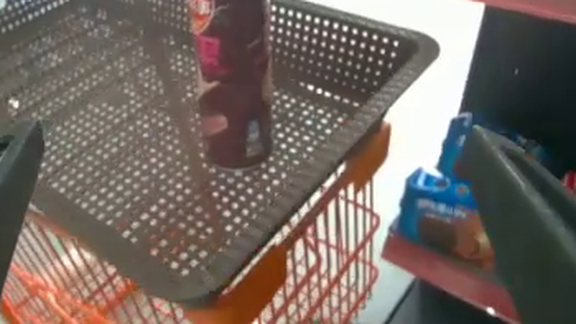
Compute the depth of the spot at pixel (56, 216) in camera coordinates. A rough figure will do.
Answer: 0.39 m.
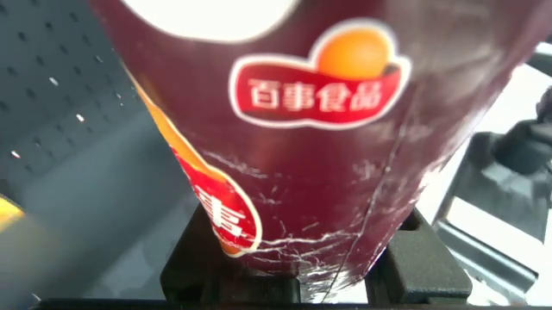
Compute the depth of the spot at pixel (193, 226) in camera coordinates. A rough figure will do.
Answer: 0.08 m.
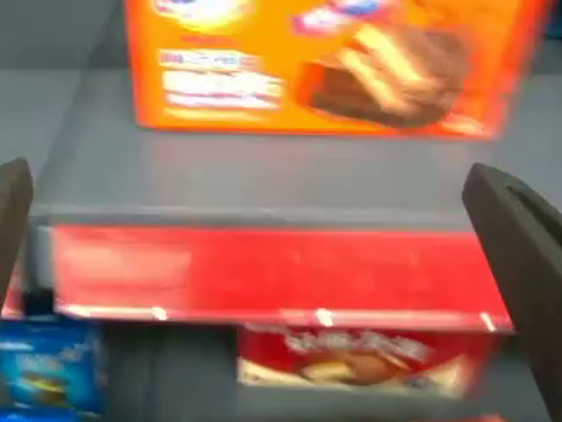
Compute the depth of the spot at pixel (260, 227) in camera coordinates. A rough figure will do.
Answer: 0.25 m.
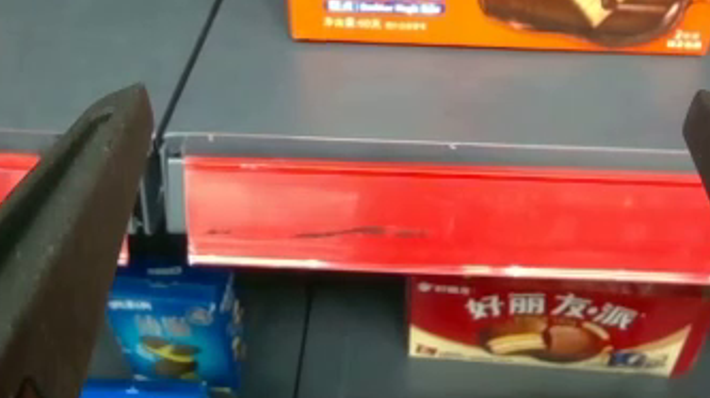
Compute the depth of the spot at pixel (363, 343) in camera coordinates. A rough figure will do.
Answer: 0.69 m.
